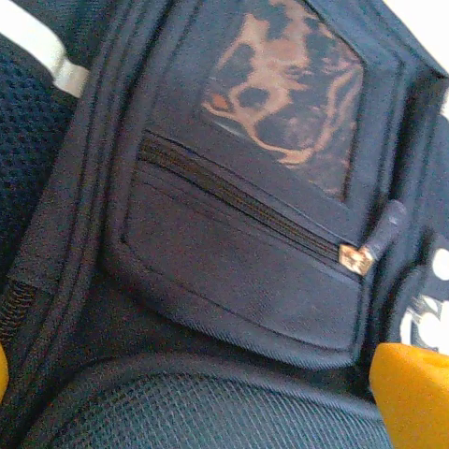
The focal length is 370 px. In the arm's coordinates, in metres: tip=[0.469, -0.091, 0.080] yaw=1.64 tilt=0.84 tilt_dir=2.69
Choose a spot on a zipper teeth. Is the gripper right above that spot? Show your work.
Zipper teeth: at (154, 153)
Going straight down, the gripper lands at: (162, 356)
Gap right in the picture: about 0.001 m
Gap up in the picture: about 0.066 m
Picture right, in the arm's axes = (cos(yaw), sin(yaw)) = (cos(1.64), sin(1.64)) = (-0.069, 0.998)
Picture up, in the arm's axes = (-sin(yaw), cos(yaw)) = (-0.998, -0.069)
Move = gap right * picture right + gap up * picture up = 0.001 * (-0.069, 0.998) + 0.066 * (-0.998, -0.069) = (-0.066, -0.004) m
Goal = tip + move = (0.469, -0.091) + (-0.066, -0.004) = (0.403, -0.095) m
Distance to move = sqrt((-0.066)^2 + (-0.004)^2) = 0.066 m
Lined up (within 0.02 m)? 0.066 >= 0.02, so no
